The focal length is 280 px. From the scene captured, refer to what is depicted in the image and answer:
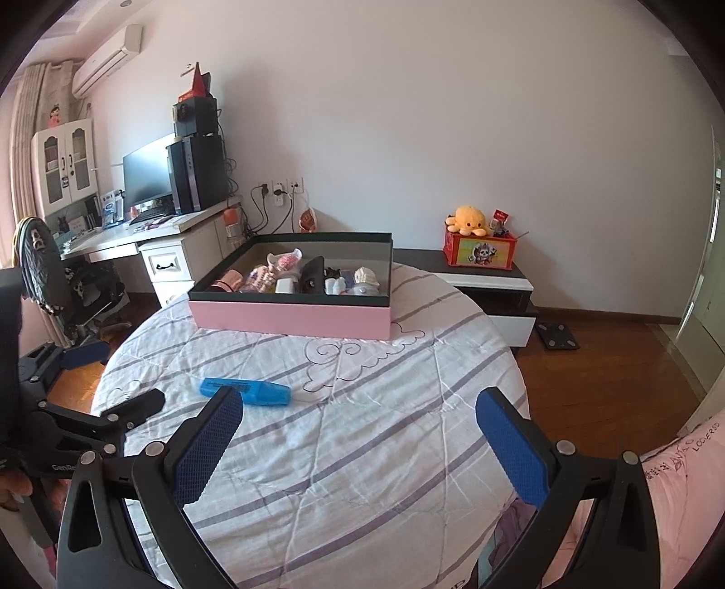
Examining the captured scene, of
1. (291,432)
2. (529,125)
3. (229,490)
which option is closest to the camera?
(229,490)

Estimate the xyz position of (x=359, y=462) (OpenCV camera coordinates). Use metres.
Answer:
(0.002, 0.122, 0.201)

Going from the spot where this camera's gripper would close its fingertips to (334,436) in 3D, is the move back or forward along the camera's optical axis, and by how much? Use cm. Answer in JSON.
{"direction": "forward", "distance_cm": 9.6}

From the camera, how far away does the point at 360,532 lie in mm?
149

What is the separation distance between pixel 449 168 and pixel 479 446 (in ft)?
4.34

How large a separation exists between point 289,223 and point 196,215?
1.743 feet

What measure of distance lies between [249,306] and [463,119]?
1.32m

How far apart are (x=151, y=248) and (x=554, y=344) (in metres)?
2.12

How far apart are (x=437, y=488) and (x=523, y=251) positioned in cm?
153.9

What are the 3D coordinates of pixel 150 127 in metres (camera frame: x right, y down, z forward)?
(-1.344, -1.191, 1.140)

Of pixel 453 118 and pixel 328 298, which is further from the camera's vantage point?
pixel 453 118

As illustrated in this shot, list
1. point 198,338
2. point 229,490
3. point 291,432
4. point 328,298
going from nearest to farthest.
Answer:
1. point 229,490
2. point 291,432
3. point 328,298
4. point 198,338

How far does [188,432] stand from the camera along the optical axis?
0.07m

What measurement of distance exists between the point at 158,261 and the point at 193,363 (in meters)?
1.03

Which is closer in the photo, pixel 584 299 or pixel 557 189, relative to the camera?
pixel 557 189

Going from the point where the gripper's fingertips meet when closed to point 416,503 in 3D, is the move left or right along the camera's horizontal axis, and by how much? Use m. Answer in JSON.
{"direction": "right", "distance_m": 0.042}

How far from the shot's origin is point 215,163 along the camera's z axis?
113.5 cm

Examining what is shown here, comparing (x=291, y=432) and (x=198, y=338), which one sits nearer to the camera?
(x=291, y=432)

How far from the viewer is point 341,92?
1.04 metres

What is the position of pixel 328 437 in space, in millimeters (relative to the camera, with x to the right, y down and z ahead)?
(-25, 111, 224)

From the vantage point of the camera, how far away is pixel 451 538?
13.9cm

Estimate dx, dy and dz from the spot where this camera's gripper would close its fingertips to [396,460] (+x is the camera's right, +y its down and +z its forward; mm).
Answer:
(30, 84, 72)

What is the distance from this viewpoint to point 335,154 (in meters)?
1.22

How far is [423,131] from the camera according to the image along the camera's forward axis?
1109 mm

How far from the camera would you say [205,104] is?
938mm

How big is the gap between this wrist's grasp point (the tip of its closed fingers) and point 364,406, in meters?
0.13

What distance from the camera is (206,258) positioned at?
3.761 feet
